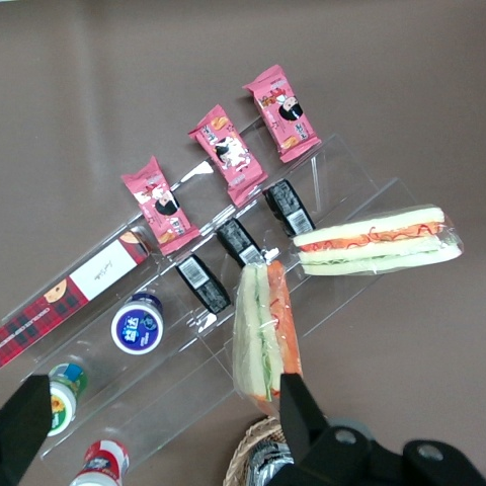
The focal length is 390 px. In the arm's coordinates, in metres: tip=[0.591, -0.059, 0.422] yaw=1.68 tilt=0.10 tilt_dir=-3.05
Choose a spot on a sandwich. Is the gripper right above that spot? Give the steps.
Sandwich: pixel (413, 237)
Where the gripper would land: (186, 282)
Error right in the picture: about 0.207 m
Error up in the picture: about 0.048 m
Picture right, in the arm's axes = (cos(yaw), sin(yaw)) = (cos(1.68), sin(1.68)) = (-0.109, 0.994)
Picture up, in the arm's axes = (-sin(yaw), cos(yaw)) = (-0.994, -0.109)
Move = error right * picture right + error up * picture up = 0.207 * (-0.109, 0.994) + 0.048 * (-0.994, -0.109) = (-0.070, 0.201) m
Goal = tip + move = (0.591, -0.059) + (-0.070, 0.201) = (0.521, 0.142) m
Length of the move = sqrt((-0.070)^2 + 0.201^2) = 0.213 m
Lined up (within 0.02 m)? 0.213 >= 0.02, so no
